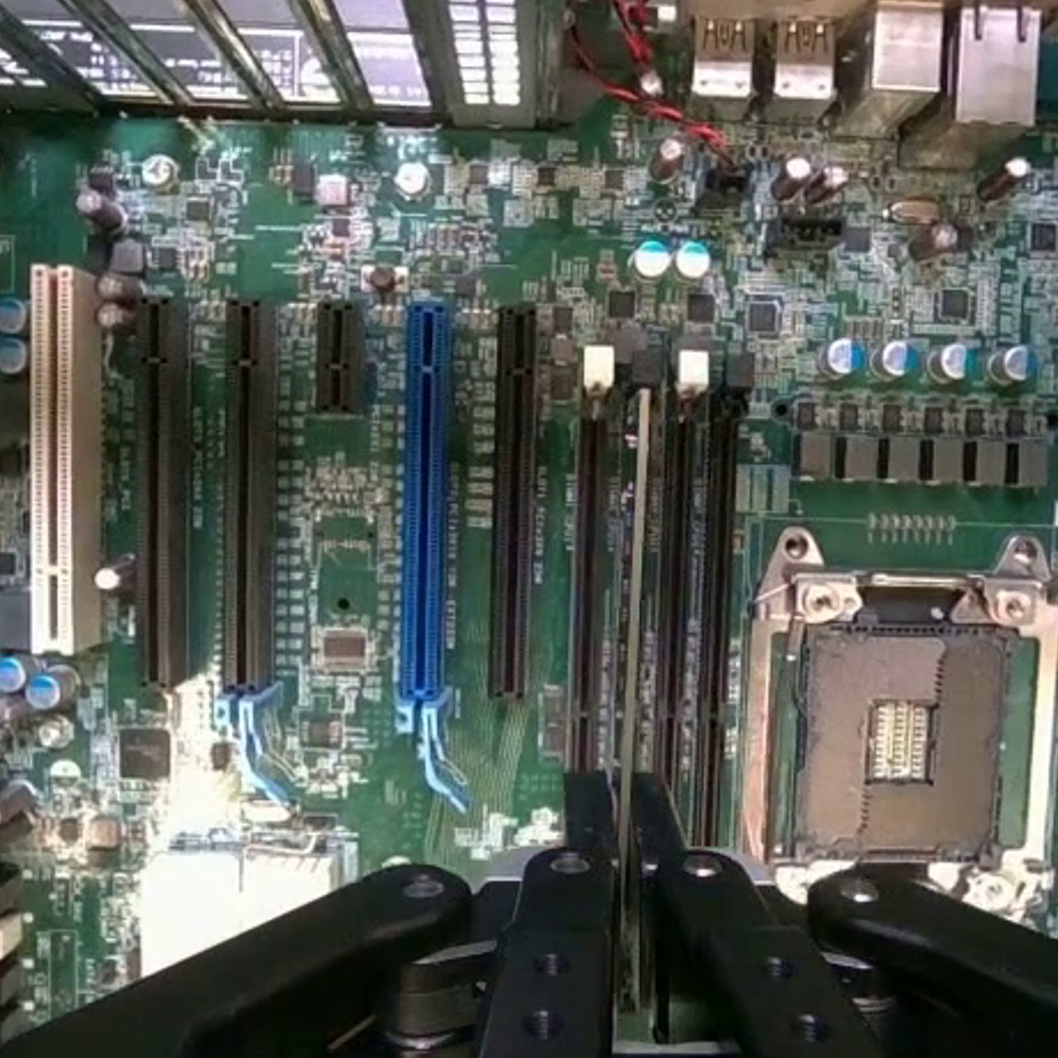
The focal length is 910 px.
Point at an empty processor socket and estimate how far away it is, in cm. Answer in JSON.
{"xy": [905, 725], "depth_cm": 21.8}
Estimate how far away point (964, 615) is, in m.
0.22
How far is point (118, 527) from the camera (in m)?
0.21
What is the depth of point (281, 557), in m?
0.21
